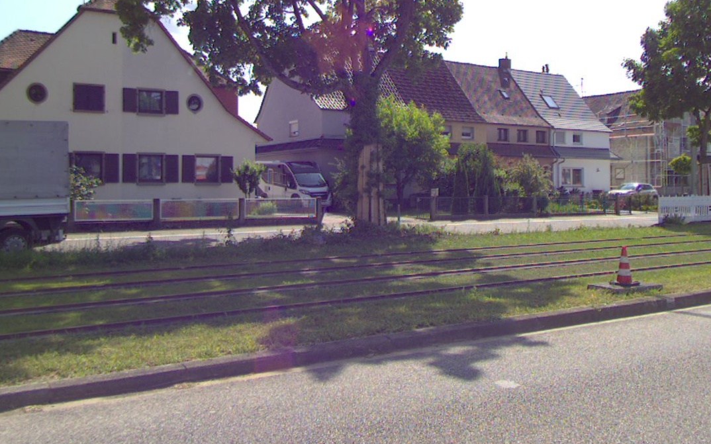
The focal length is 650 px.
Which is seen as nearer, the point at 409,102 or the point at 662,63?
the point at 662,63

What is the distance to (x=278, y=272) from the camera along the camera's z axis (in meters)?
11.0

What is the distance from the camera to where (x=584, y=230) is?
764 inches

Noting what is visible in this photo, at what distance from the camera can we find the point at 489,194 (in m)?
31.4

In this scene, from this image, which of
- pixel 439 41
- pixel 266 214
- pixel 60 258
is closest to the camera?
pixel 60 258

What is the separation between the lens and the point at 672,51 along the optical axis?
25.7m

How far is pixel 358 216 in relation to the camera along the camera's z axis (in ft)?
59.5

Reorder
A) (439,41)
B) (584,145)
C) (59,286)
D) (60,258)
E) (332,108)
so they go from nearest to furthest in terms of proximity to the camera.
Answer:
(59,286) < (60,258) < (439,41) < (332,108) < (584,145)

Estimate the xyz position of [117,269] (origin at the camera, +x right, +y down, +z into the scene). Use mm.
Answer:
(-4193, 797, 11414)

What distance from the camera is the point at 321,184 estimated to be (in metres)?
34.9

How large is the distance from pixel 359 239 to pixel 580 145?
125 ft

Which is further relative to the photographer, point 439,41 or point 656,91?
point 656,91

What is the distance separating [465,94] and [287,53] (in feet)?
103

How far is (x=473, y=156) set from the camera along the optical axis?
3391 centimetres

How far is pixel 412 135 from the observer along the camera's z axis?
3474cm

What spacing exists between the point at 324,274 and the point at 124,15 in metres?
9.62

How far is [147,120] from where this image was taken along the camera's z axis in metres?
28.1

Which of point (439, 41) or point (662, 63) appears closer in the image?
point (439, 41)

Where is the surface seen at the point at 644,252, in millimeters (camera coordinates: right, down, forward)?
(6181, 601, 14283)

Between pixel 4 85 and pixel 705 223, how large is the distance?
2647 cm

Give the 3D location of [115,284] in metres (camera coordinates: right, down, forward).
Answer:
(-3.59, 0.89, 9.69)

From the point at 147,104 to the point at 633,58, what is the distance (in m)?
21.1

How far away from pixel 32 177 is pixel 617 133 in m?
52.5
